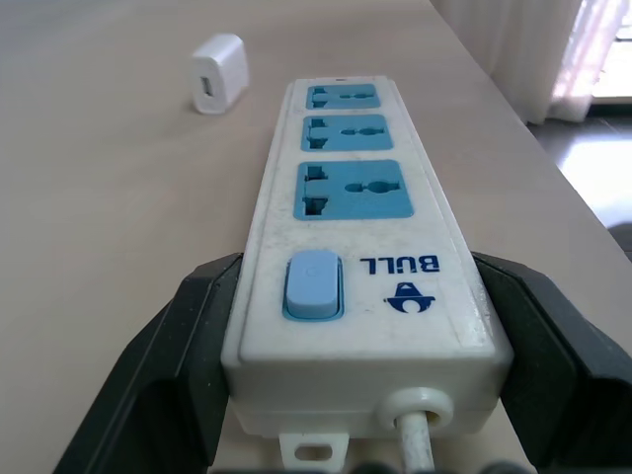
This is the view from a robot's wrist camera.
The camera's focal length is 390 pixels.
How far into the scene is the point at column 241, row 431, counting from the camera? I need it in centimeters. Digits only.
10

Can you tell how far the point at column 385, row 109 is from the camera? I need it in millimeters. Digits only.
164

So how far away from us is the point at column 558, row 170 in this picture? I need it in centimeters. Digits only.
19

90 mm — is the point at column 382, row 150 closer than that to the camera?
No

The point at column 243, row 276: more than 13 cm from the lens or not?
No

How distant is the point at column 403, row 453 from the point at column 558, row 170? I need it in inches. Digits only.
7

